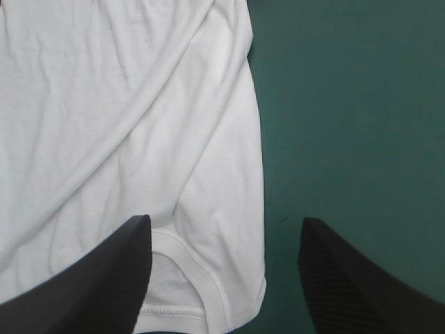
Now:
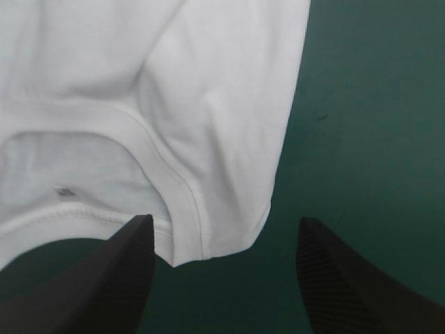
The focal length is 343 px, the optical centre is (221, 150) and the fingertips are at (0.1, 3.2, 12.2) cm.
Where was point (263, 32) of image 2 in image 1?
[239, 174]
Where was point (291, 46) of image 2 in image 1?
[256, 180]
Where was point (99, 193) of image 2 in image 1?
[155, 292]
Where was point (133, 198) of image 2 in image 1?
[178, 293]
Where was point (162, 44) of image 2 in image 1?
[186, 189]
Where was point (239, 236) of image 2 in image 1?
[248, 305]
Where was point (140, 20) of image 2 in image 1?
[173, 178]
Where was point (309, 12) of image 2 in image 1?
[262, 160]
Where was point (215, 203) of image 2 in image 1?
[230, 286]
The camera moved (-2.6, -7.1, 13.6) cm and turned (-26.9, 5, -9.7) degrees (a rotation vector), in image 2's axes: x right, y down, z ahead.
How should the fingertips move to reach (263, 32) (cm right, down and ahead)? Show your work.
Same point in image 1: (239, 174)
Lens distortion: small
Corrected for the turn = (239, 174) rotated by (26.9, -5, 9.7) degrees = (219, 6)
Shift in x = 219 − 263 = -44 px
Pixels from centre = 219 − 221 = -2 px
Depth = (focal length × move right − pixels from centre × move ahead) ÷ shift = (343 × (-2.6) − (-2) × 13.6) ÷ (-44) = (-891.8 − (-27.2)) ÷ (-44) = -864.6 ÷ (-44) = 19.7 cm
Right of the camera = (x − centre x) × depth ÷ focal length = (263 − 221) × 19.7 ÷ 343 = 2.4 cm
Down from the camera = (y − centre y) × depth ÷ focal length = (32 − 150) × 19.7 ÷ 343 = -6.8 cm
Offset = (right, down, depth) − fingertips = (2.4, -6.8, 19.7) − (0.1, 3.2, 12.2) = (2.3, -10.0, 7.5) cm
If I closed now, would that point be between the fingertips? no
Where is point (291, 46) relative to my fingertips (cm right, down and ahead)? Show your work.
Same point in image 1: (256, 180)
Lens distortion: small
Corrected for the turn = (256, 180) rotated by (26.9, -5, 9.7) degrees = (235, 17)
Shift in x = 235 − 291 = -56 px
Pixels from centre = 235 − 221 = 14 px
Depth = (focal length × move right − pixels from centre × move ahead) ÷ shift = (343 × (-2.6) − 14 × 13.6) ÷ (-56) = (-891.8 − 190.4) ÷ (-56) = -1082.2 ÷ (-56) = 19.3 cm
Right of the camera = (x − centre x) × depth ÷ focal length = (291 − 221) × 19.3 ÷ 343 = 3.9 cm
Down from the camera = (y − centre y) × depth ÷ focal length = (46 − 150) × 19.3 ÷ 343 = -5.9 cm
Offset = (right, down, depth) − fingertips = (3.9, -5.9, 19.3) − (0.1, 3.2, 12.2) = (3.8, -9.1, 7.1) cm
If I closed now, would that point be between the fingertips? no
